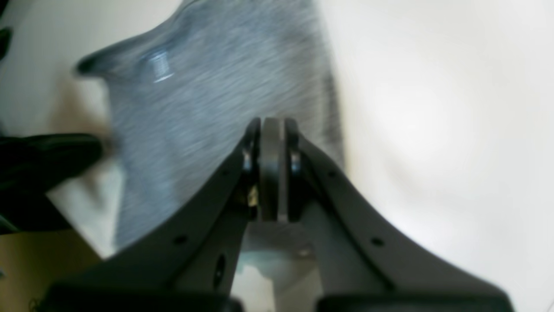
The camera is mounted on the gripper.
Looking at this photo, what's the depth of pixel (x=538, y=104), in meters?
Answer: 0.139
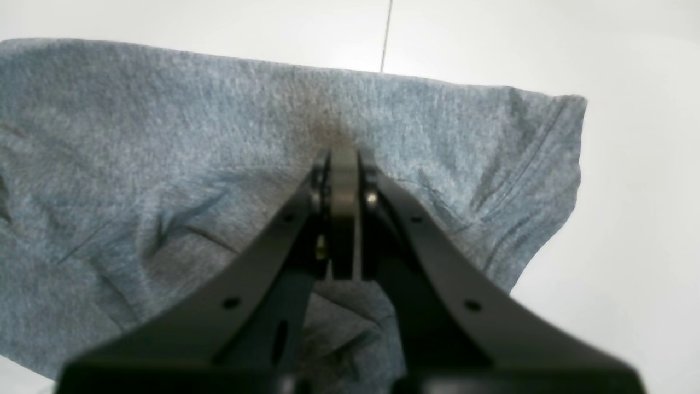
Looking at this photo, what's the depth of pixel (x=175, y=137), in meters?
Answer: 0.171
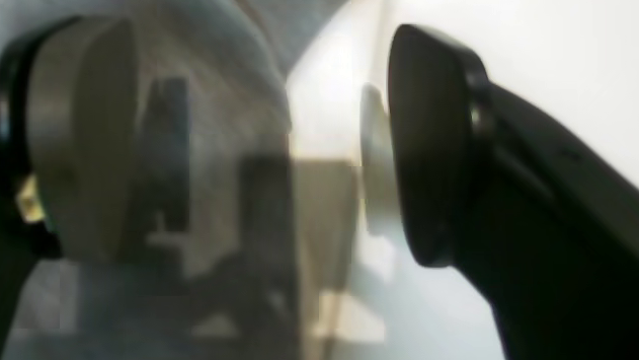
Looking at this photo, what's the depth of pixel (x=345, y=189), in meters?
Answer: 0.172
